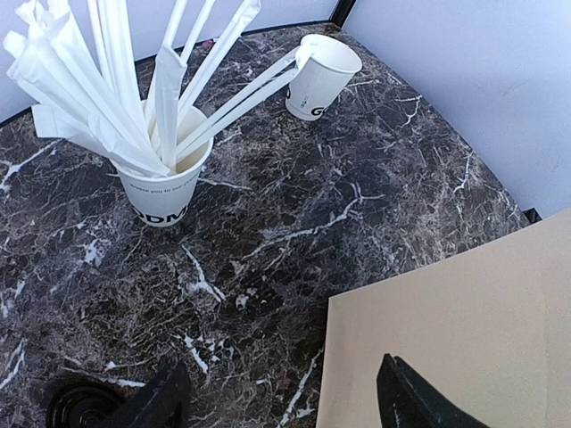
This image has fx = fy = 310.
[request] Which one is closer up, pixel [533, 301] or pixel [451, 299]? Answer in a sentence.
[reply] From the camera's viewpoint, the closer of pixel [533, 301] and pixel [451, 299] is pixel [533, 301].
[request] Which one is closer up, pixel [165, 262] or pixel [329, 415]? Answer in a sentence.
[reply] From the camera's viewpoint, the closer of pixel [165, 262] and pixel [329, 415] is pixel [329, 415].
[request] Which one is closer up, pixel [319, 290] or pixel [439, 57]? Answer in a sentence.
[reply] From the camera's viewpoint, the closer of pixel [319, 290] and pixel [439, 57] is pixel [319, 290].
